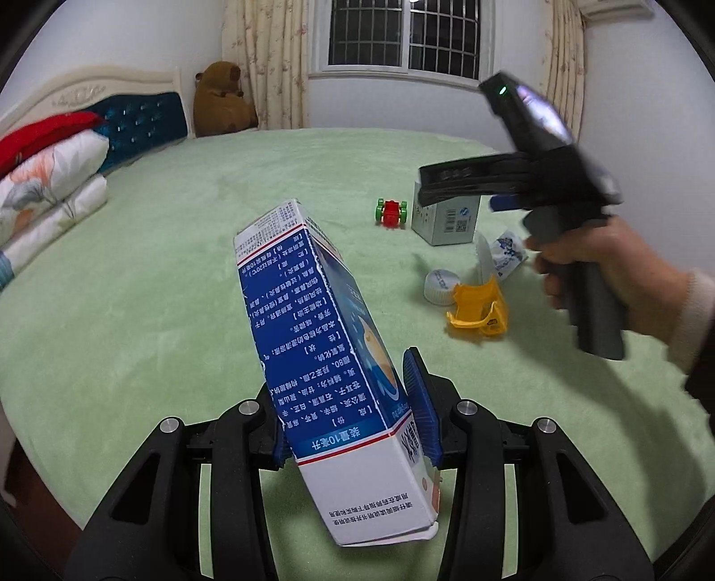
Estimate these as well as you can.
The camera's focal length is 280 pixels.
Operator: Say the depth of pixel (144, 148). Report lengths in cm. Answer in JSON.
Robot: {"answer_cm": 100.2}
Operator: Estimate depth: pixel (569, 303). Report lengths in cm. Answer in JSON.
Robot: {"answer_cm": 14.8}
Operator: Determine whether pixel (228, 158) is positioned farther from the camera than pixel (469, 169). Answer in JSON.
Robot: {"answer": true}
